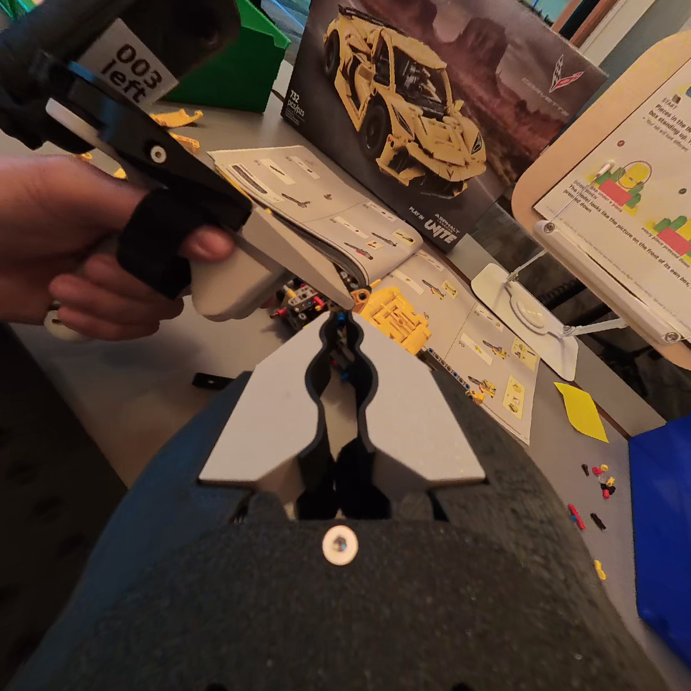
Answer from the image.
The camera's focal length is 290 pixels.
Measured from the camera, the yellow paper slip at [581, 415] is 42.1 cm away.
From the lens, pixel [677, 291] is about 34.3 cm away.
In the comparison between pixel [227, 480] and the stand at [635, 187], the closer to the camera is pixel [227, 480].
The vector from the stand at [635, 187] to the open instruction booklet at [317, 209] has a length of 38.5 cm.
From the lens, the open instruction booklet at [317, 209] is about 39.6 cm away.
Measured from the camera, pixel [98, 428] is 17.3 cm away.
